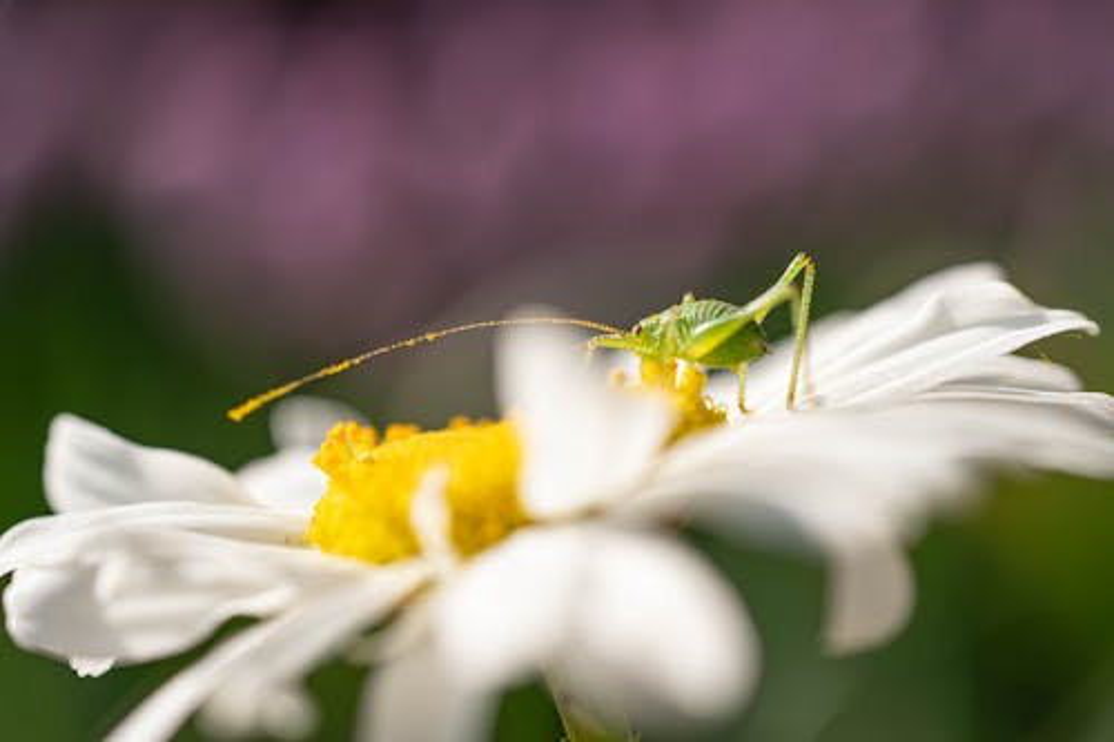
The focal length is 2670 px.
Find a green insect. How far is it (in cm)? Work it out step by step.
Position in the image: (647, 337)
Opposite edges: (228, 413), (807, 315)
Span in the image = sqrt((807 - 228)^2 + (413 - 315)^2) = 587 px
Real span ≈ 2.5 cm
Distance = focal length * real span / span in the image = 2670 * 2.5 / 587 = 11.4 cm
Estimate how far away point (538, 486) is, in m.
0.09
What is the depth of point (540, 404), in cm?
8.8
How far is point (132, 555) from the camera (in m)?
0.10
